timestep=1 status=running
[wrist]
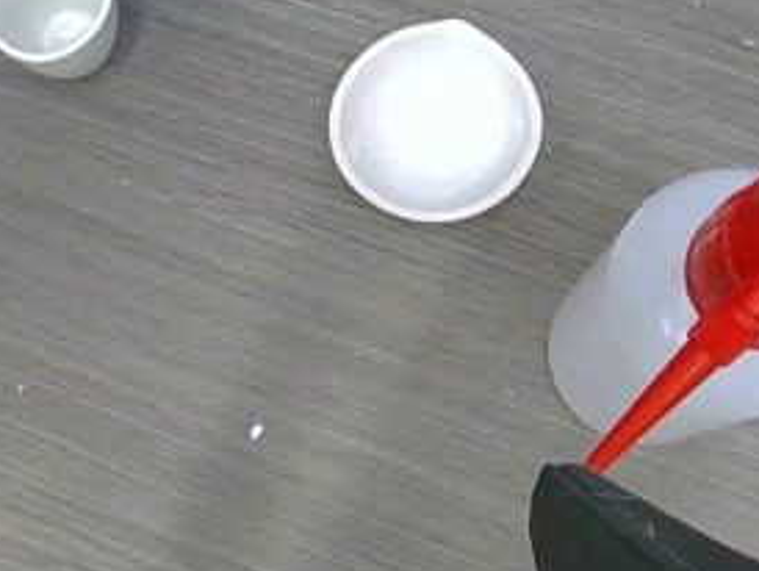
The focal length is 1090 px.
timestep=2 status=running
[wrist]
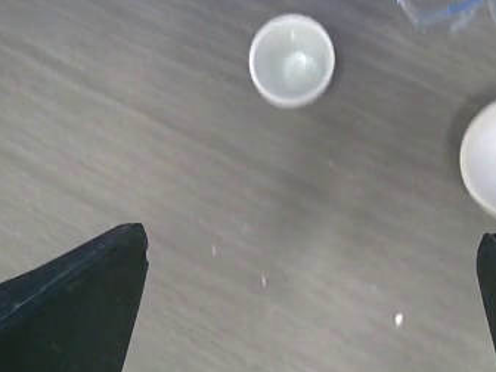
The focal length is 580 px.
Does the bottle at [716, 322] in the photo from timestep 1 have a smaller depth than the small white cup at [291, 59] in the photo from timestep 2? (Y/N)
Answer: Y
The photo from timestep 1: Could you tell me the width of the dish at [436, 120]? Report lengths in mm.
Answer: approx. 65 mm
